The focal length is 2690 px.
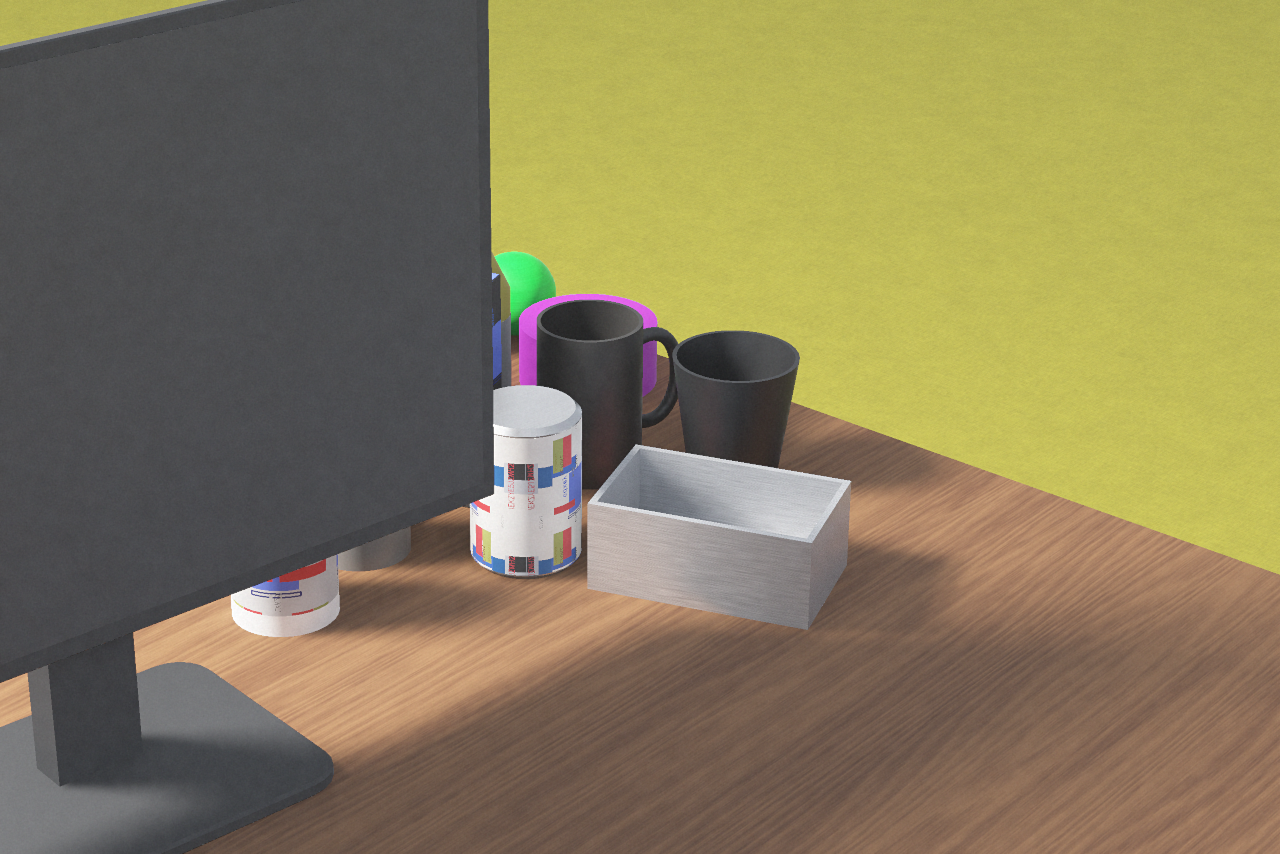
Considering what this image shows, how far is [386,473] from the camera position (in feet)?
5.24

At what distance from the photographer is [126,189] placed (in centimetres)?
140.5

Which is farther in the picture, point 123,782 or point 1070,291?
point 1070,291

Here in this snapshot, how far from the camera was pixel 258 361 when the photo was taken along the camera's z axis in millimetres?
1504

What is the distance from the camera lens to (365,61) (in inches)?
58.39

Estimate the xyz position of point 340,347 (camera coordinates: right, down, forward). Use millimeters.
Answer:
(-172, -46, 1541)

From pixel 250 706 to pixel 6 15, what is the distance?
4.61 metres

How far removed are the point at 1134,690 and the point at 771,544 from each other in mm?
242

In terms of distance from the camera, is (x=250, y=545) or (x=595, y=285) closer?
(x=250, y=545)

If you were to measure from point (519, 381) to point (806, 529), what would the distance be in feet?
1.13

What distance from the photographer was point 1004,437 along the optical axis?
4084 millimetres

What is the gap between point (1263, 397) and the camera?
4224 mm

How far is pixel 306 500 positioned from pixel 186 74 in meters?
0.28

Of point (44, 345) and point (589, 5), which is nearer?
point (44, 345)

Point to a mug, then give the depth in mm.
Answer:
[601,376], 1848 mm

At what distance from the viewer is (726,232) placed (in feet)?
15.83

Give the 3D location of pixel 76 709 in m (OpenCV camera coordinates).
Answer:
(-0.317, 0.159, 1.513)

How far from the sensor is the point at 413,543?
1.81 metres

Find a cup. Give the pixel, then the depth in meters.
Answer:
(735, 394), 1.832 meters
